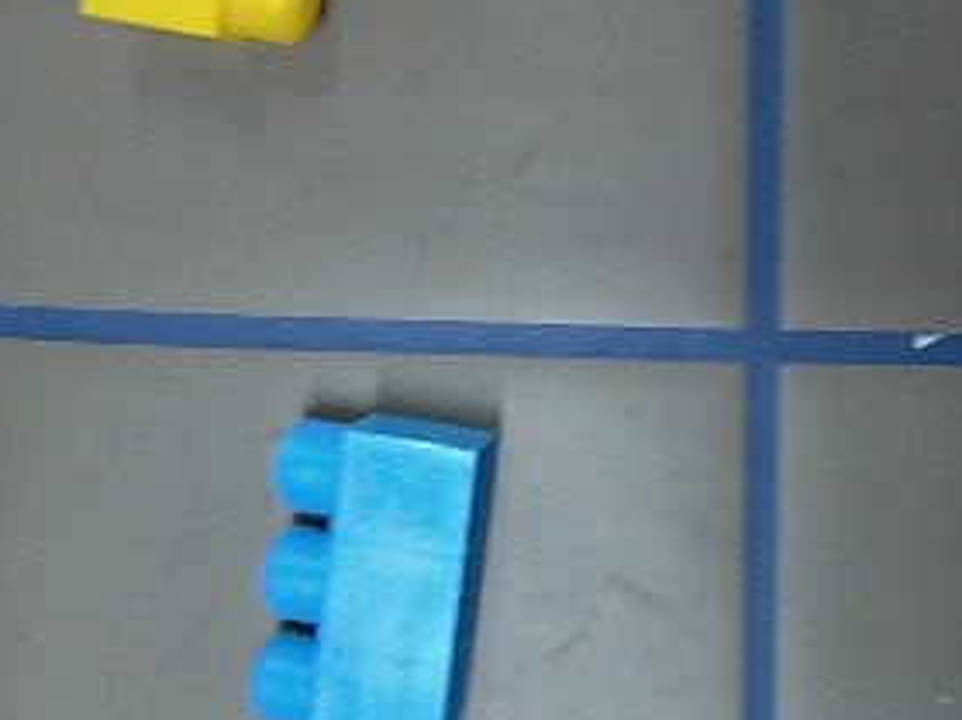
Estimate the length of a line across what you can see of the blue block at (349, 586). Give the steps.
Real span ≈ 6.2 cm
Endpoints: (262, 574), (474, 603)
Span in pixels = √((474 − 262)² + (603 − 574)²) = 214 px
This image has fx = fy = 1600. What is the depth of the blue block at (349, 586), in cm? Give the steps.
Distance from the camera = focal length × real span / span in pixels = 1600 × 6.2 / 214 = 46.4 cm
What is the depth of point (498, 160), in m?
0.465
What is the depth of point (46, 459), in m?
0.477
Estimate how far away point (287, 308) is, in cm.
47.1
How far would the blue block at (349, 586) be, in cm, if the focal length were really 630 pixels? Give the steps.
Distance from the camera = focal length × real span / span in pixels = 630 × 6.2 / 214 = 18.3 cm
